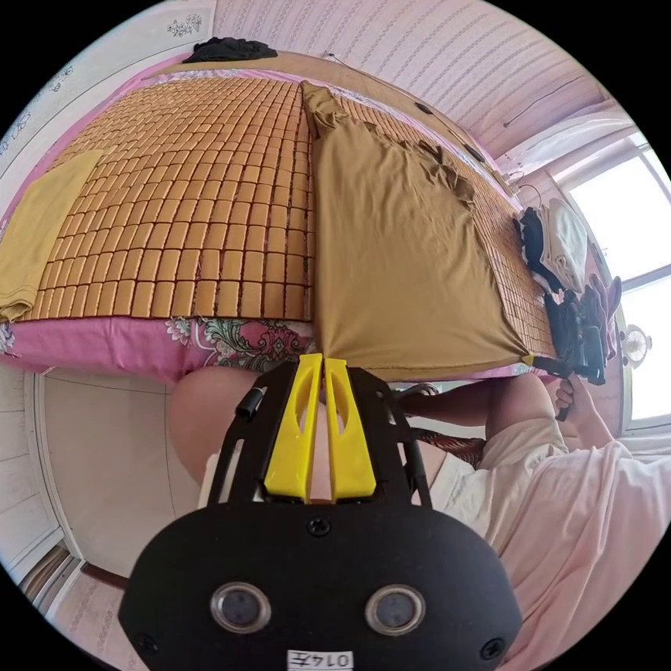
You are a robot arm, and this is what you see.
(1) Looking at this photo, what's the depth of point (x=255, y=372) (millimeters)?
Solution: Around 228 millimeters
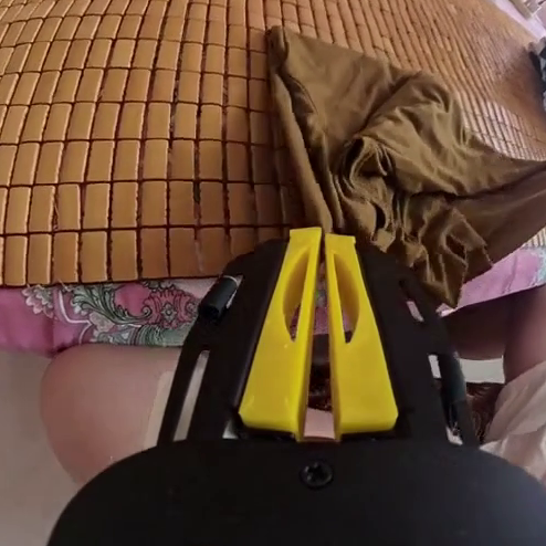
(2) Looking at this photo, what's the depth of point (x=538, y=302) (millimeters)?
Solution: Around 433 millimeters
